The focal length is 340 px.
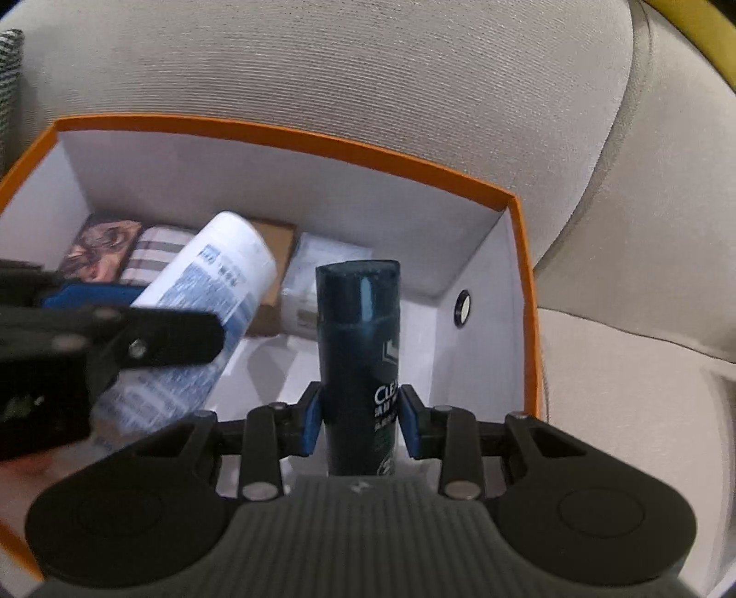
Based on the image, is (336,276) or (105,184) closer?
(336,276)

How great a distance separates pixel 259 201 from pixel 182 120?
0.274 ft

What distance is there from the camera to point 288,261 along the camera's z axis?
0.23 m

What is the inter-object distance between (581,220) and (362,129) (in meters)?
0.21

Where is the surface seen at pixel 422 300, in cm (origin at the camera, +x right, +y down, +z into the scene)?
(4.7, -0.8, 28.1)

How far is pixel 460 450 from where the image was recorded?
73 millimetres

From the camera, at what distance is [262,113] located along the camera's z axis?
0.729 feet

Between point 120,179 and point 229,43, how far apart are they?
142 mm

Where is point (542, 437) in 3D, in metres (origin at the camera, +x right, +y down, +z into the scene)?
(0.045, 0.032, 0.075)

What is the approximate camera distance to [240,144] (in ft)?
0.63

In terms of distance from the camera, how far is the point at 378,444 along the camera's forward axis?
0.12 metres

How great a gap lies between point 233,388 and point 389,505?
0.632 ft

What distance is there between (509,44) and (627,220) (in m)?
0.20

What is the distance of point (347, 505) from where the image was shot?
53mm

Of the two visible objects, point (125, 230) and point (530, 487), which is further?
point (125, 230)

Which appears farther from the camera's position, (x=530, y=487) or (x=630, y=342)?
(x=630, y=342)

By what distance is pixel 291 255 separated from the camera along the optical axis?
237mm

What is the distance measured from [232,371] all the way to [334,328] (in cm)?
14.8

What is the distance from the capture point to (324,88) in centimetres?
21.0

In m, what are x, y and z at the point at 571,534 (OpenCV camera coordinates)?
(0.034, 0.037, 0.040)

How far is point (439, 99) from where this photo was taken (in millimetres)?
210

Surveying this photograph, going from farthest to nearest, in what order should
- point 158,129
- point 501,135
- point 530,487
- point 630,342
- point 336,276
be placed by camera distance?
point 630,342 > point 501,135 > point 158,129 > point 336,276 > point 530,487

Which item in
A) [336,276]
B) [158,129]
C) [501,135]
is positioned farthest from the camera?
[501,135]
